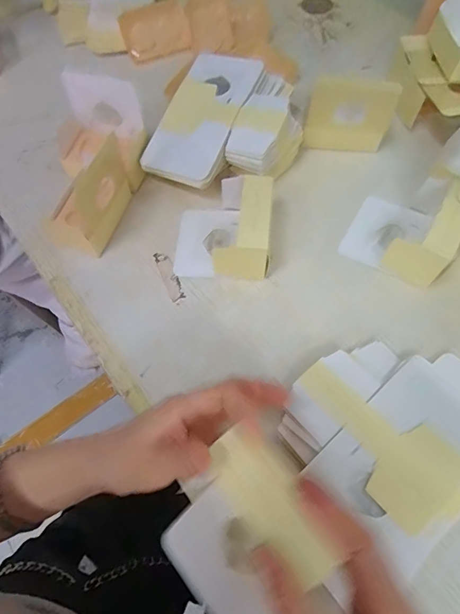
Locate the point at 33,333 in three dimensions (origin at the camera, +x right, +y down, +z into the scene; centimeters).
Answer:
(-60.1, 8.2, 123.9)

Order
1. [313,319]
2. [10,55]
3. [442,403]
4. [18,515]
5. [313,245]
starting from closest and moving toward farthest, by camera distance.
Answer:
[18,515] < [442,403] < [313,319] < [313,245] < [10,55]

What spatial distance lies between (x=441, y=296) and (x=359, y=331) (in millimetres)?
94

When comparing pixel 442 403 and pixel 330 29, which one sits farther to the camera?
pixel 330 29

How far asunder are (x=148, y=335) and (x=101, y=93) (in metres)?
0.298

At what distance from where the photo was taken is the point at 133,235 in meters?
0.485

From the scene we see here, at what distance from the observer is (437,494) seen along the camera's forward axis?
1.089 ft

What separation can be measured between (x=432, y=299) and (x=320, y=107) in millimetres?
257

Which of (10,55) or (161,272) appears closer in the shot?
(161,272)

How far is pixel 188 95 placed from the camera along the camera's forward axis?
50.9 cm

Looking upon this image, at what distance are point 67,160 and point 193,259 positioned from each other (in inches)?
8.71

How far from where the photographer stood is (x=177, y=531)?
1.004 feet

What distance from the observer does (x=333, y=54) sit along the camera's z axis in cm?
62.1

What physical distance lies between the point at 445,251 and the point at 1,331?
126.4cm

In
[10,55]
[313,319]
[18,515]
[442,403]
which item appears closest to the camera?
[18,515]

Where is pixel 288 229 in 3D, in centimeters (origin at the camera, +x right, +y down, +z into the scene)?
(6.8, -9.1, 47.5)

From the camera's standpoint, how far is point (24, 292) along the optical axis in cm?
89.6

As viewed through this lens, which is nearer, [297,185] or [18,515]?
[18,515]

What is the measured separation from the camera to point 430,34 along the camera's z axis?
51.4 centimetres

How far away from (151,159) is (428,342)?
0.374m

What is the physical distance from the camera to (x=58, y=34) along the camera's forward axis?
2.167 feet

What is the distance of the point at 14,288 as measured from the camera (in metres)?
0.873

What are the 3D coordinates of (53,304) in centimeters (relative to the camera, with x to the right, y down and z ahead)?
(-41.5, -0.6, 95.0)
